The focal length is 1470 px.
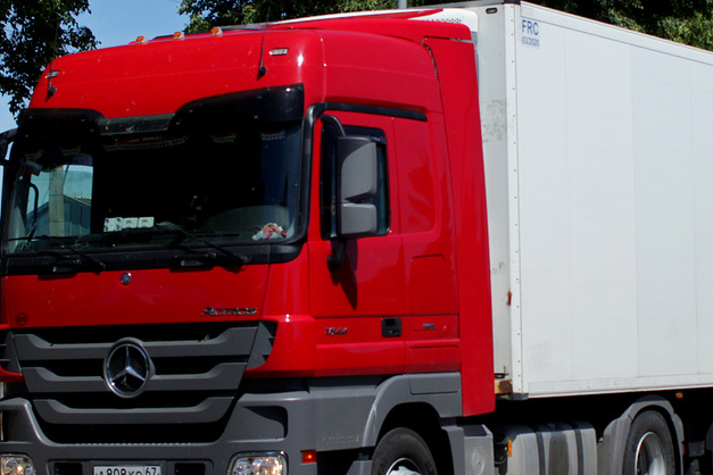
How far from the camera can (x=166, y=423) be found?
28.5ft

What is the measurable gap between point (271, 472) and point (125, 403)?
3.39 ft

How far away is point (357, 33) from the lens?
30.7ft

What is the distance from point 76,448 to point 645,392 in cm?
475

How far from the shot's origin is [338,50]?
9.06 m

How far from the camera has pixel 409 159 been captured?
9.38 metres

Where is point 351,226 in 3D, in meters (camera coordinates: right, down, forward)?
(-0.03, -0.06, 8.64)

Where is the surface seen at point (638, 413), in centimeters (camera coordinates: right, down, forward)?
(221, 138, 1147)

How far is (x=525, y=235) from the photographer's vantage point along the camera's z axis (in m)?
10.1

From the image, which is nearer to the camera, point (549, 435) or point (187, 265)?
point (187, 265)

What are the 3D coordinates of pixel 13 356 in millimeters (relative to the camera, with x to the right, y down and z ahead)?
(-2157, 744, 9388)

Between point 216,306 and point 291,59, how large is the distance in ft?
5.09

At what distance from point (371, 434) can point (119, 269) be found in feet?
5.92

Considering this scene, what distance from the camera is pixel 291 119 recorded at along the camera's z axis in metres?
8.66

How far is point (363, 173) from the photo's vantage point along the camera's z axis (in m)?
8.70

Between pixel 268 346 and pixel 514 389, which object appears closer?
pixel 268 346

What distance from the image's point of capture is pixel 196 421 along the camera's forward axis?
8.59 meters

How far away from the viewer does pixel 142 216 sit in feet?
29.5

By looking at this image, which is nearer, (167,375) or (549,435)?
(167,375)

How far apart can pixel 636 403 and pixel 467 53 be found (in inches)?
128

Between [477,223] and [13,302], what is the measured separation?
306cm
